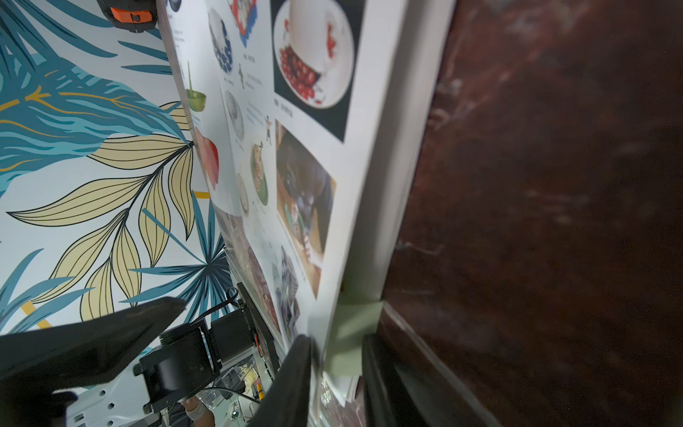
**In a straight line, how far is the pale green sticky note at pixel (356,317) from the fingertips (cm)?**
about 1.9 cm

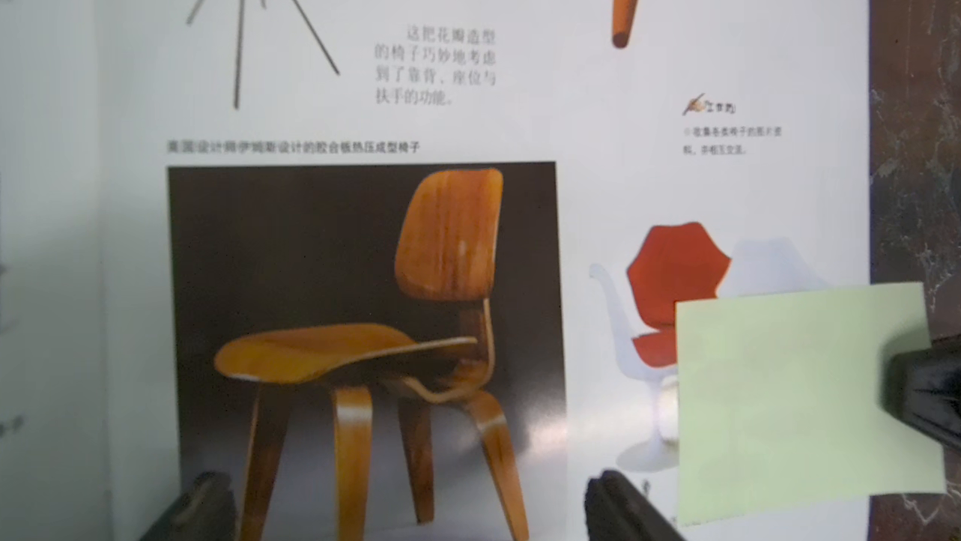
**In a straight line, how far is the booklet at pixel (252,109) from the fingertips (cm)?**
about 7.5 cm

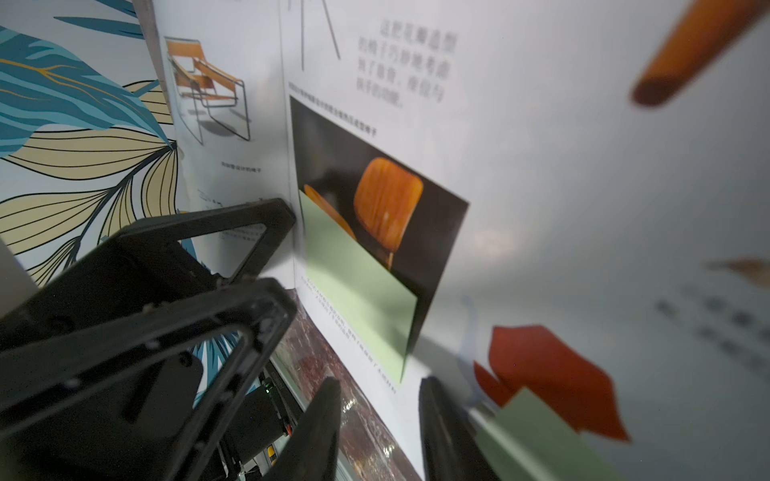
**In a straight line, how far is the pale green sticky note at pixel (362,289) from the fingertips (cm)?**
about 3.5 cm

